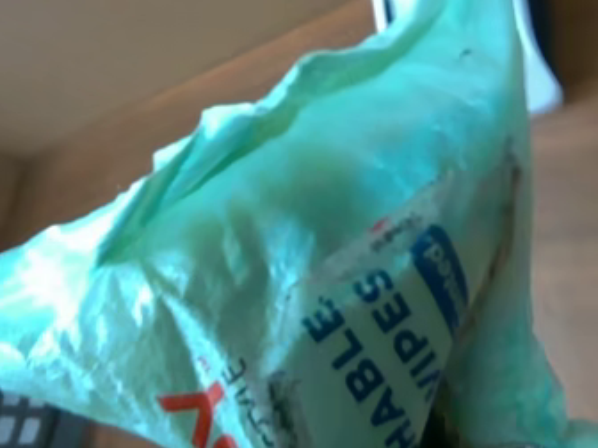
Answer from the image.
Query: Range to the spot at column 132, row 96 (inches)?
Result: 28.5
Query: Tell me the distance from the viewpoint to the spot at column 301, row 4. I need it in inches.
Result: 19.9
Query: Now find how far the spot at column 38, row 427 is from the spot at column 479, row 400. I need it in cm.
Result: 55.3
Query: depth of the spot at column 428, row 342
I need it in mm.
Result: 68
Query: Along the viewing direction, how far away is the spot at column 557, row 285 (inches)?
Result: 11.1
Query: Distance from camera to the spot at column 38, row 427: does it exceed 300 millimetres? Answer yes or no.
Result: yes
